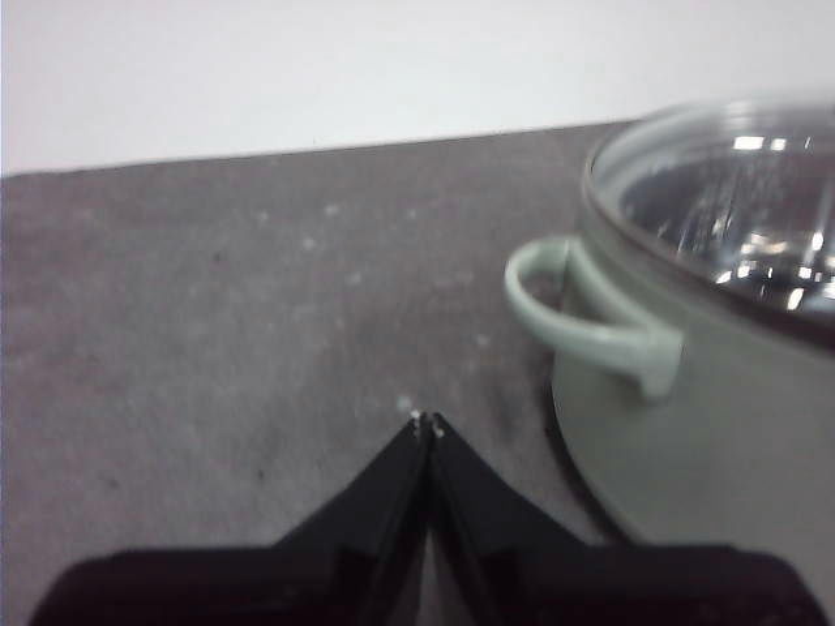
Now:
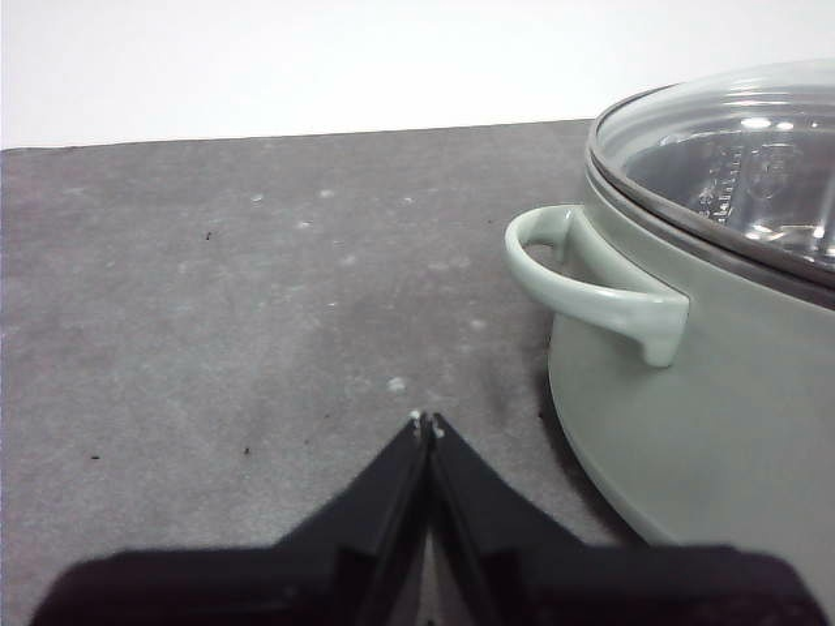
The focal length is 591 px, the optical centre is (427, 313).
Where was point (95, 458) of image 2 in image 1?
[114, 485]
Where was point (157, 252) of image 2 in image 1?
[167, 275]
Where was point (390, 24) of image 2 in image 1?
[390, 39]
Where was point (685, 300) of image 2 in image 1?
[678, 336]
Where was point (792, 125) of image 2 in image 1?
[787, 145]
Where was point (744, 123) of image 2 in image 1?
[738, 144]
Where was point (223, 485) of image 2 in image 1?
[239, 510]
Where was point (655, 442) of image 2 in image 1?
[655, 468]
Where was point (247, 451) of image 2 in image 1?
[260, 474]
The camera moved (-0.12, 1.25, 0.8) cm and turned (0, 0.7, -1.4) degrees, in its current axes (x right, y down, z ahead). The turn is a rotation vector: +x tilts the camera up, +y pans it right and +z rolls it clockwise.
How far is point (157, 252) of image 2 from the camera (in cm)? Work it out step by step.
In image 1: (167, 275)
Lens distortion: small
Without the rotation = (167, 275) rotated by (0, -0.7, 1.4) degrees = (159, 268)
Shift in y = 268 - 252 = 16 px
Pixels from centre = 268 - 313 = -45 px
Depth = (focal length * move down - pixels from centre * move ahead) / shift = (591 * 1.25 - (-45) * 0.8) / 16 = (738.75 - (-36)) / 16 = 774.75 / 16 = 48.4 cm
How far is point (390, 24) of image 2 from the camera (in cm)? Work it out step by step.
In image 1: (390, 39)
Lens distortion: small
Without the rotation = (390, 39) rotated by (0, -0.7, 1.4) degrees = (389, 38)
Shift in y = 38 - 24 = 14 px
Pixels from centre = 38 - 313 = -275 px
Depth = (focal length * move down - pixels from centre * move ahead) / shift = (591 * 1.25 - (-275) * 0.8) / 14 = (738.75 - (-220)) / 14 = 958.75 / 14 = 68.5 cm
